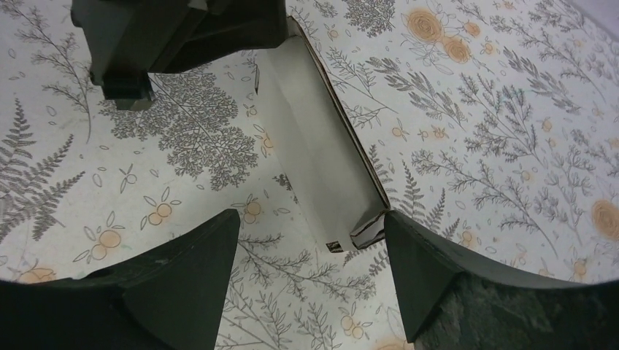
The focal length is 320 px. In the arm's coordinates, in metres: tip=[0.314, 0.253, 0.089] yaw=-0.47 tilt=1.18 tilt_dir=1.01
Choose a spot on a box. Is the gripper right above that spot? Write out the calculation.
Box: at (340, 195)
Spot straight below the gripper: (286, 237)
Error right in the picture ≈ 0.018 m
Error up in the picture ≈ 0.014 m
Picture right, in the arm's axes = (cos(yaw), sin(yaw)) = (cos(-0.47), sin(-0.47)) = (0.892, -0.453)
Picture up, in the arm's axes = (-sin(yaw), cos(yaw)) = (0.453, 0.892)
Move = error right × picture right + error up × picture up = 0.018 × (0.892, -0.453) + 0.014 × (0.453, 0.892) = (0.022, 0.004) m
New position = tip + move = (0.314, 0.253) + (0.022, 0.004) = (0.336, 0.257) m
Distance to move = √(0.022² + 0.004²) = 0.022 m
Lined up (within 0.02 m)? 0.022 ≥ 0.02, so no
